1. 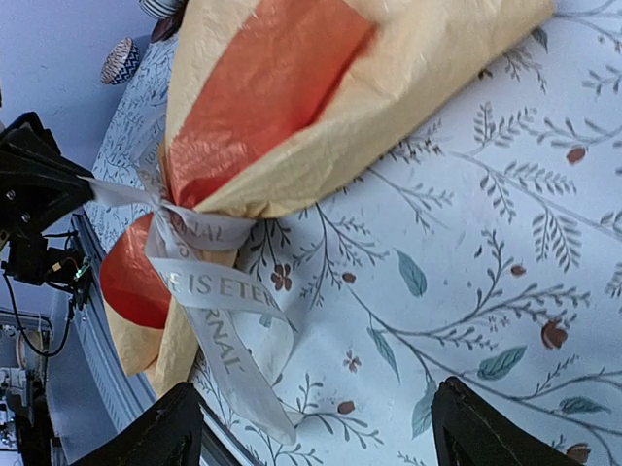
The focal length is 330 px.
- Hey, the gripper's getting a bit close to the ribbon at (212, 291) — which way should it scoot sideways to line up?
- Left.
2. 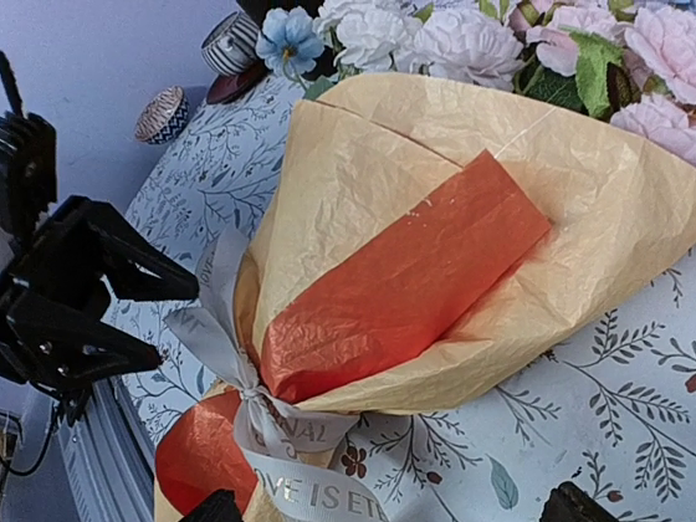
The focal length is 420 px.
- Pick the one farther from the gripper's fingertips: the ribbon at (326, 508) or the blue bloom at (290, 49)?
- The blue bloom.
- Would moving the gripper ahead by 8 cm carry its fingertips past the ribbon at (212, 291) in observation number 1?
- Yes.
